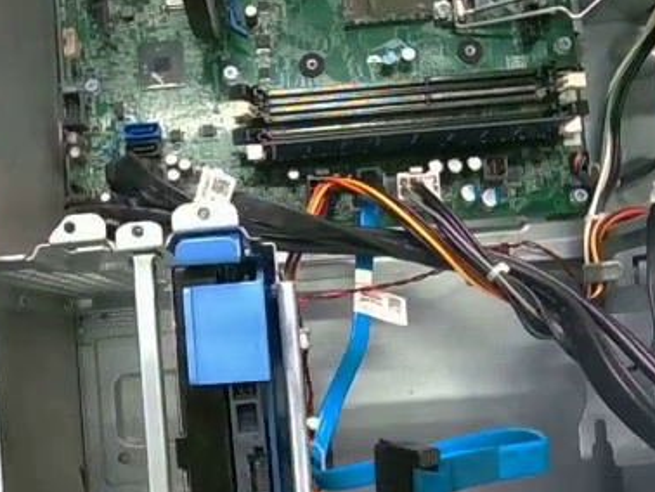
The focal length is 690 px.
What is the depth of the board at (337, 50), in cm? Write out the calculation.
Actual span ~ 24.3 cm
Opposite edges: (63, 50), (576, 50)
Span in the image = 576 - 63 = 513 px
Depth = focal length * actual span / span in the image = 690 * 24.3 / 513 = 32.7 cm
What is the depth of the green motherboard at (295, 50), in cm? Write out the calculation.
Actual span ~ 24.4 cm
Opposite edges: (61, 50), (576, 50)
Span in the image = 576 - 61 = 515 px
Depth = focal length * actual span / span in the image = 690 * 24.4 / 515 = 32.7 cm
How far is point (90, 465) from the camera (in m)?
0.331
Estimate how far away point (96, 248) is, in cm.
19.1
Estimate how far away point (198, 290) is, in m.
0.181
